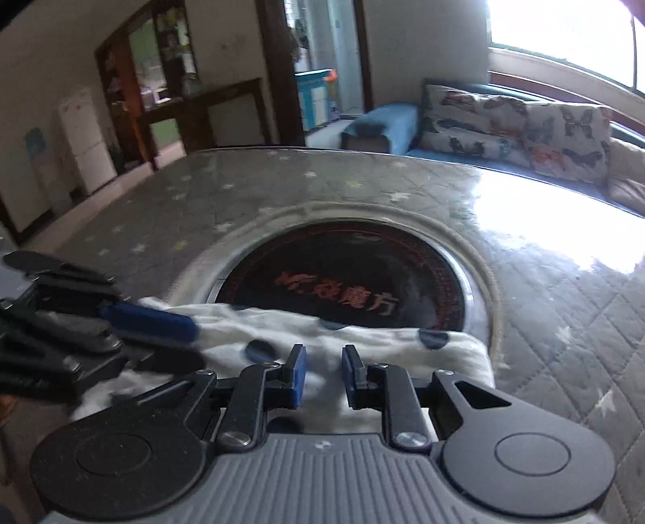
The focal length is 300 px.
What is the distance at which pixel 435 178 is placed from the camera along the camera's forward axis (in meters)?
0.405

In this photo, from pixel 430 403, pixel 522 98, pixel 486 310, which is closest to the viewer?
pixel 430 403

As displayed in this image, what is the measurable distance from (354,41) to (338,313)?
4503mm

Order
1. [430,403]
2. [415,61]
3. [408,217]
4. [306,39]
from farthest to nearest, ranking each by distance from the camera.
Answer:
[306,39] > [415,61] > [408,217] > [430,403]

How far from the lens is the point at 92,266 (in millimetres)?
349

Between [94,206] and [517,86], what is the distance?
424.5 centimetres

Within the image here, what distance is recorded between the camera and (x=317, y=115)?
3.011 m

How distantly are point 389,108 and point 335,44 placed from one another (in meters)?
2.892

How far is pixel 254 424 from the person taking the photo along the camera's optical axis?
0.063m

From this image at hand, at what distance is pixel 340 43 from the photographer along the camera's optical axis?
10.496 feet

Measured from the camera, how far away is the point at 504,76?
1.324 m

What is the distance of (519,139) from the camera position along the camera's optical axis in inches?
47.34

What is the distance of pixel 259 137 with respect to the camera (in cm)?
236.7

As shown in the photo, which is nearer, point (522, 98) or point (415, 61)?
point (522, 98)

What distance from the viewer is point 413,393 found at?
0.080 meters

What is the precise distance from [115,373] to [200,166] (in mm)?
592

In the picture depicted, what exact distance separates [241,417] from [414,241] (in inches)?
10.76

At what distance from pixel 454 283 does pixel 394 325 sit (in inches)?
2.89

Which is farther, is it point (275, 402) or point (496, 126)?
point (496, 126)

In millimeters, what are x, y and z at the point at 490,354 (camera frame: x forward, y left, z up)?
(190, -122, -53)

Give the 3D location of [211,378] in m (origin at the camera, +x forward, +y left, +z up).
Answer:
(0.089, 0.036, -0.031)

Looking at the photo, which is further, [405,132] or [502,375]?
[405,132]

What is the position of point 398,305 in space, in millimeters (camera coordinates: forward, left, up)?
(240, -62, -19)
